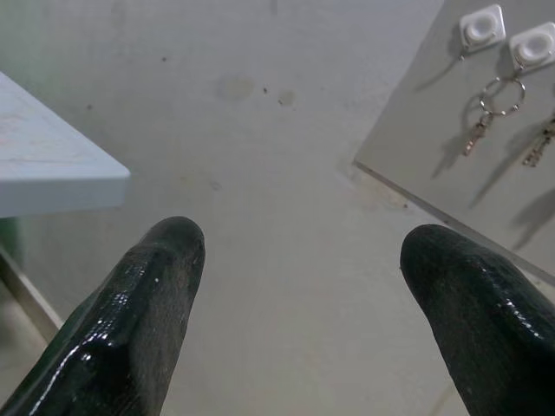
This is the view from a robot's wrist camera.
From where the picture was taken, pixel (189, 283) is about 9 centimeters away.
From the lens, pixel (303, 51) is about 53 centimeters away.
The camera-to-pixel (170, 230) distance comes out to 9 centimeters.
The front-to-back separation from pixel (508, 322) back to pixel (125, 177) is 40 centimeters.
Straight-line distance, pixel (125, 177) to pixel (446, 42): 44 centimeters.
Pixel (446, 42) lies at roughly 42 centimeters from the camera.
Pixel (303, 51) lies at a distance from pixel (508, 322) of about 53 centimeters.
